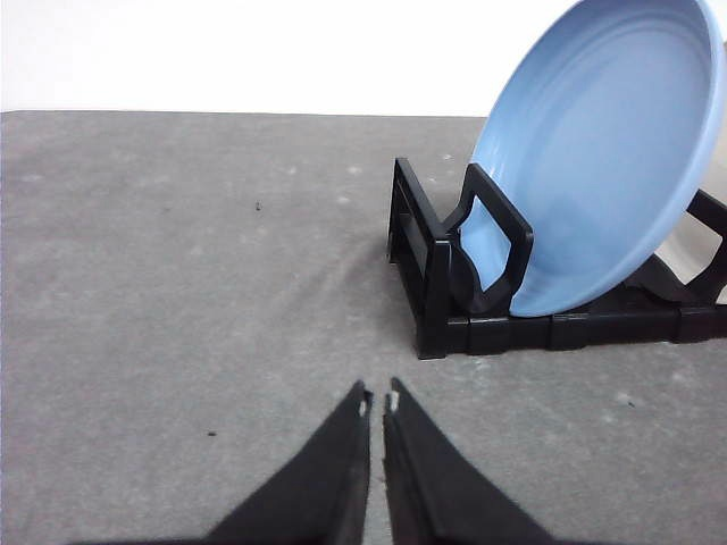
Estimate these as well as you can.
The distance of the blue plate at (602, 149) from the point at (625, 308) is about 9.8 cm.
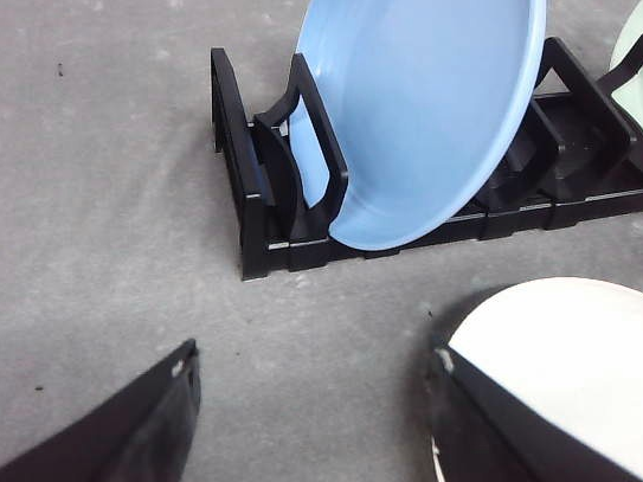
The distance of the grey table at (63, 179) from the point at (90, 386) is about 14.6 cm.
